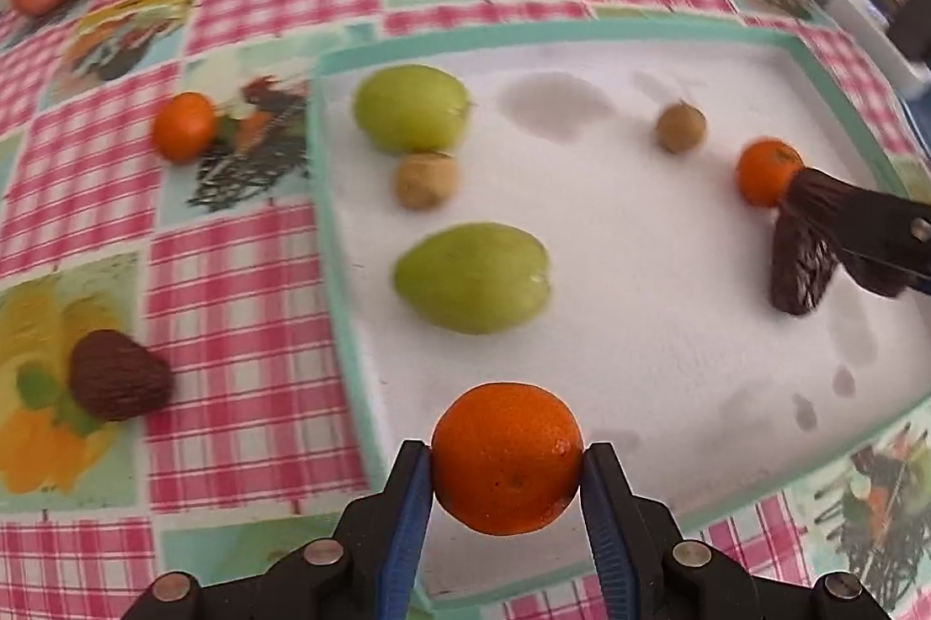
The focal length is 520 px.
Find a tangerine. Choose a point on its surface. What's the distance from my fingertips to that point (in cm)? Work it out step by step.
Where the fingertips would meet: pixel (499, 453), depth ≈ 13.1 cm
Tangerine: pixel (507, 457), depth ≈ 11.3 cm
Ahead = object depth - fingertip depth = 11.3 - 13.1 = -1.8 cm
Right of the fingertips ≈ 0.2 cm
Down from the fingertips ≈ -0.4 cm
Distance = sqrt(ahead^2 + right^2 + down^2) = sqrt((-1.8)^2 + 0.2^2 + (-0.4)^2) = 1.9 cm
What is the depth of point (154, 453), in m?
0.163
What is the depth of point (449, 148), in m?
0.211
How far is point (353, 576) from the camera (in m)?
0.074
